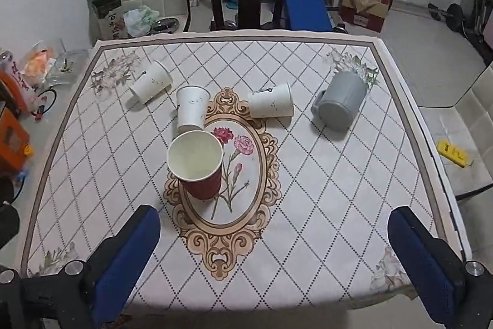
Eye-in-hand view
Tap the grey mug at (337, 105) on its right side, camera view. Does the grey mug at (337, 105) end up closer or farther, relative to the white paper cup at (193, 99)?
Answer:
Closer
From the viewpoint of someone facing the lens, which side is the white paper cup at (193, 99) on when compared to the grey mug at (337, 105), left or right?
Answer:
Right
